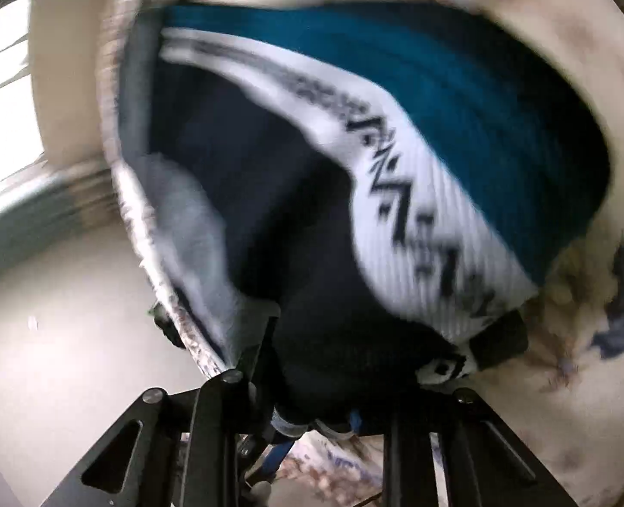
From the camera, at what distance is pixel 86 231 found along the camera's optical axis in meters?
1.82

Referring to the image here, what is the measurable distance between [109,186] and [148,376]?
159.8cm

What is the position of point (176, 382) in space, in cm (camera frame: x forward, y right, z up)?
(170.9, -106.0, -101.3)

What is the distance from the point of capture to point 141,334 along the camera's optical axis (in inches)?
68.72

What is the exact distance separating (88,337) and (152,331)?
1.915 feet

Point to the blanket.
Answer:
(591, 353)

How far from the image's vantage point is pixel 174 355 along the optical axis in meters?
1.81

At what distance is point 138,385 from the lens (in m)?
1.53

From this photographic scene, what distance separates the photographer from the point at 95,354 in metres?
1.44

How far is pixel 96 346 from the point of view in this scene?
147.7cm

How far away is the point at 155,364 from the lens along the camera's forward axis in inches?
66.47

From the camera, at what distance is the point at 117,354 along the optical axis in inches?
61.18

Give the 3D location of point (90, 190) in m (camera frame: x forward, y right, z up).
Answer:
(1.584, -1.834, 0.534)

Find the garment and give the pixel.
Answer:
(396,202)
